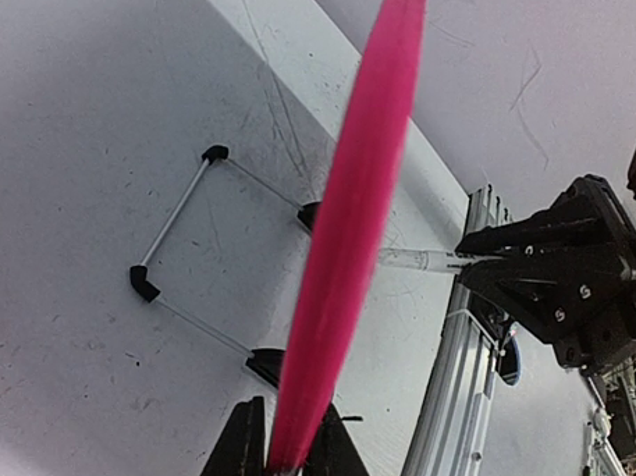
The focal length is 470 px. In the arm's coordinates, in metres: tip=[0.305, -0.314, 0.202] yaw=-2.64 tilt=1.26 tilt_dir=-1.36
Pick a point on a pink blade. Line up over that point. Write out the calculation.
Pink blade: pixel (354, 209)
Where the gripper would land: (54, 449)
Gap right in the image ≈ -0.043 m, ignoring height (the point only appears right of the landing spot because of the viewpoint)
Gap up in the image ≈ 0.003 m
Image right, in the arm's axes = (cos(yaw), sin(yaw)) = (cos(-2.64), sin(-2.64)) = (-0.877, -0.481)
Image up, in the arm's axes = (-sin(yaw), cos(yaw)) = (0.481, -0.877)
Move = gap right × image right + gap up × image up = -0.043 × (-0.877, -0.481) + 0.003 × (0.481, -0.877) = (0.039, 0.018) m
New position = tip + move = (0.305, -0.314) + (0.039, 0.018) = (0.344, -0.296) m
Distance to move = √(0.039² + 0.018²) = 0.043 m
Already lined up (within 0.02 m)? 0.043 ≥ 0.02, so no
